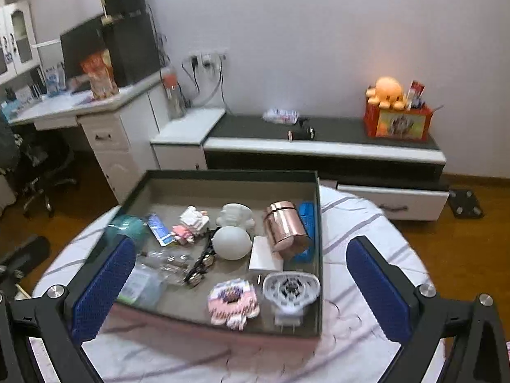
Prompt: If the plush toy and the rose-gold metal jar are sorted by x with reverse=True, which ends up last, the rose-gold metal jar or the plush toy?
Response: the rose-gold metal jar

Prompt: Looking at a transparency of this image from its reverse side, is the striped white cloth @ <366, 225> to the right or left?
Response: left

Prompt: After rotating the photo 90 degrees clockwise, is the pink card @ <234, 302> higher or lower than the plush toy?
Response: higher

Prompt: If a printer prints this photo starting from its bottom edge, which of the rose-gold metal jar or the plush toy gets printed first?
Response: the rose-gold metal jar

